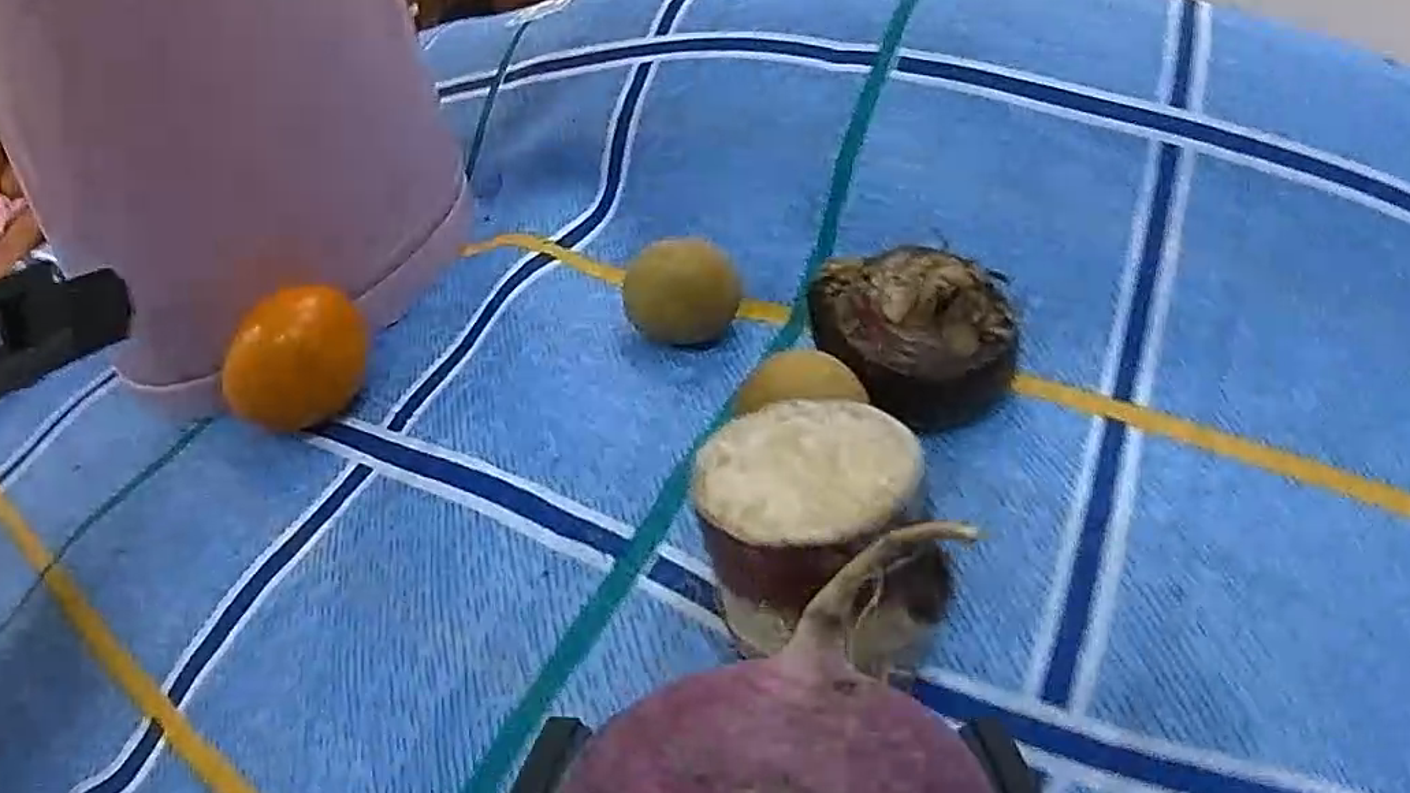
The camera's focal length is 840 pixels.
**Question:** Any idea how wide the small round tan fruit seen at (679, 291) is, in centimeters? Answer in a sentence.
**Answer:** From the image, the width of the small round tan fruit seen at (679, 291) is estimated at 2.8 cm.

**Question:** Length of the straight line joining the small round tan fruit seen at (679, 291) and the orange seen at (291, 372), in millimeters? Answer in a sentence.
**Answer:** The vector from the small round tan fruit seen at (679, 291) to the orange seen at (291, 372) has a length of 97 mm.

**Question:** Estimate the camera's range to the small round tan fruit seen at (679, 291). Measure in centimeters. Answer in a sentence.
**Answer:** Seen from the camera, the small round tan fruit seen at (679, 291) lies at a depth of 18.6 cm.

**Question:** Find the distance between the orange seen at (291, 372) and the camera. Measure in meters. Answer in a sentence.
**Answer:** The range from the camera to the orange seen at (291, 372) is 0.178 m.

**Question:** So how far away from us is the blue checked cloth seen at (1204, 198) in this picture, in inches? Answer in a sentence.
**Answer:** The blue checked cloth seen at (1204, 198) appears at a camera distance of 6.8 in.

